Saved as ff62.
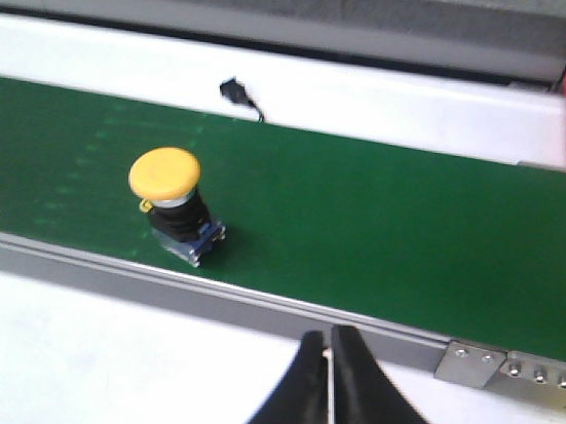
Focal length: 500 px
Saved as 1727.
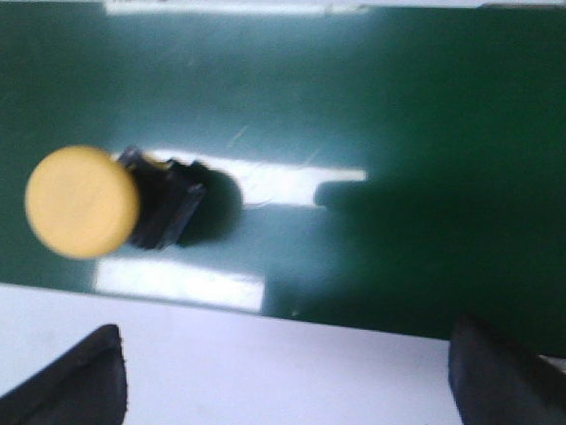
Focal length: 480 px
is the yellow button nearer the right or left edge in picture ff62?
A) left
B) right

A

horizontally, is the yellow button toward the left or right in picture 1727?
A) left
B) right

A

